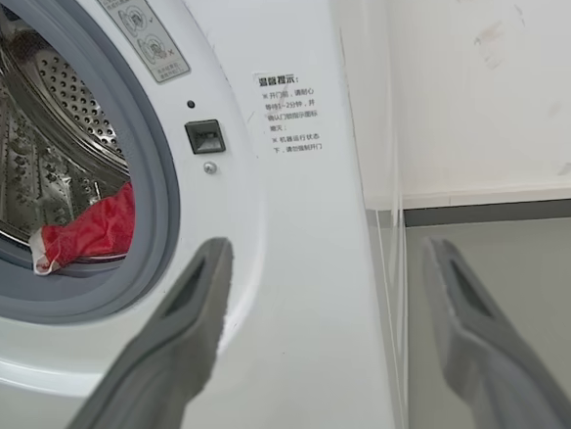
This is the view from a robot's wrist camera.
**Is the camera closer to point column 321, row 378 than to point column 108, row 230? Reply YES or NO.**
YES.

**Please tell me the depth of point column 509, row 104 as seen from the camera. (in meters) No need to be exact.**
0.83

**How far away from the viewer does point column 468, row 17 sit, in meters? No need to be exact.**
0.77

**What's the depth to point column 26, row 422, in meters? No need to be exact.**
0.56

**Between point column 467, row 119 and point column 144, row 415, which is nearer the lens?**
point column 144, row 415

